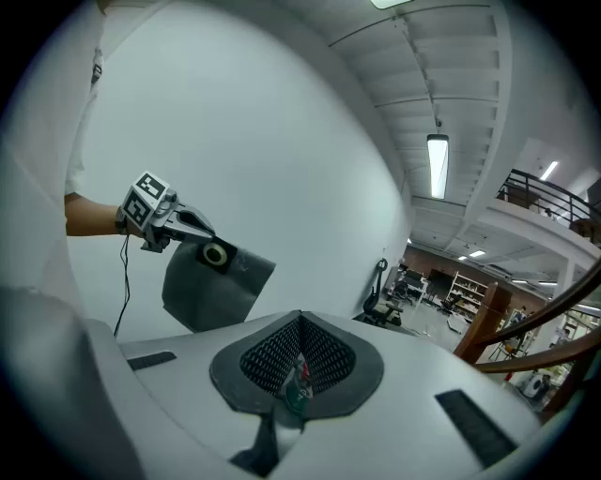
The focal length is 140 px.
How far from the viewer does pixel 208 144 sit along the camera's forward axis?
43.6 cm

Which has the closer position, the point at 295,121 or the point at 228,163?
the point at 228,163

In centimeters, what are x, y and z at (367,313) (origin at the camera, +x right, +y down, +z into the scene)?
(89.2, 104.8, 177.6)

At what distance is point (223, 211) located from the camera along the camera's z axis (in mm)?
565

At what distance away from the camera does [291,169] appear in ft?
2.292

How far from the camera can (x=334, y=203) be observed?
3.234 ft

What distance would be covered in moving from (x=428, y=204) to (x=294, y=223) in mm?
2952

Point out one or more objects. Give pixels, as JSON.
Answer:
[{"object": "bag", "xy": [210, 286]}]

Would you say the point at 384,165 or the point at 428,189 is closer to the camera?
the point at 384,165

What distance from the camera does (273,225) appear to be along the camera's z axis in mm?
741

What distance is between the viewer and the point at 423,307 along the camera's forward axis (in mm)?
3951

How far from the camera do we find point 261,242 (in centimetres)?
72.6

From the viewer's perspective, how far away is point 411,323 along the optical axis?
2943 mm

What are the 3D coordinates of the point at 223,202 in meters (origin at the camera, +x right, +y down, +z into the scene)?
(-0.347, -0.162, 0.553)

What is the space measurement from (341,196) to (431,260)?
640.5 cm

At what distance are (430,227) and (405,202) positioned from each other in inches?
103.28

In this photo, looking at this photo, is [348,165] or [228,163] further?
[348,165]

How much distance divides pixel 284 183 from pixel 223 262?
1.760 feet
